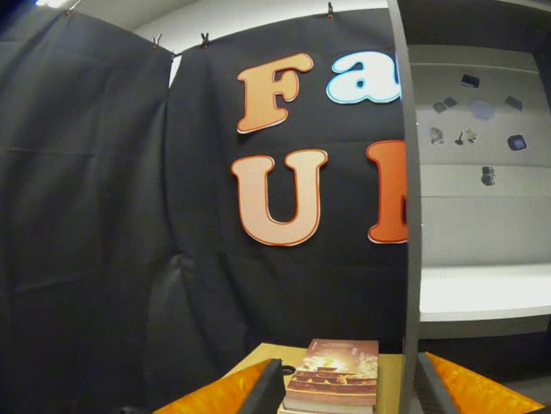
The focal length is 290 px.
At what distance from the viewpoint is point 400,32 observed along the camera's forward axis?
29.7 cm

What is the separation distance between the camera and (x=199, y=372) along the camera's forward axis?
867mm

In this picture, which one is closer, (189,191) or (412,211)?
(412,211)

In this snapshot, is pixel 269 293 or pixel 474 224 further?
pixel 269 293

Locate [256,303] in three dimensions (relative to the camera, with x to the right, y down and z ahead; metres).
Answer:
(-0.071, 0.335, 0.844)

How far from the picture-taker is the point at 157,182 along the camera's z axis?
92.4cm

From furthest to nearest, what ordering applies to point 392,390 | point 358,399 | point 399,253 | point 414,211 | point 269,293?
point 269,293 > point 399,253 > point 392,390 > point 358,399 > point 414,211

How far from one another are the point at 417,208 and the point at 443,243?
0.298m

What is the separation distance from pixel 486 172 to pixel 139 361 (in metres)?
1.118

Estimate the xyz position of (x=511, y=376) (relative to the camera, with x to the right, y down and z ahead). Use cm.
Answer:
(37.4, 32.2, 26.6)

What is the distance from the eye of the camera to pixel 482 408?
5.8cm

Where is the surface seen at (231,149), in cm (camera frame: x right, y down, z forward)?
(-15.1, -21.5, 91.8)

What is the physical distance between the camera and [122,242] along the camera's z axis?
2.541 feet

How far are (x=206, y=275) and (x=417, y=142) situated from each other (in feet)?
2.730

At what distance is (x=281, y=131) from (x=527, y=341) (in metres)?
0.903

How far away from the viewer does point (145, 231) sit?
2.798 feet

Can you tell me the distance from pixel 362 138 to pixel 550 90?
20.89 inches

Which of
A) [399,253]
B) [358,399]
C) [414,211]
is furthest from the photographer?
[399,253]

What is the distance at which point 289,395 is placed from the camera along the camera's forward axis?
0.406 metres

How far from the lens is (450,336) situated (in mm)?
458

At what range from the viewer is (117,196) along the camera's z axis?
784mm

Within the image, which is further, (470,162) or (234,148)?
(234,148)

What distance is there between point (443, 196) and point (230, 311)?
792mm
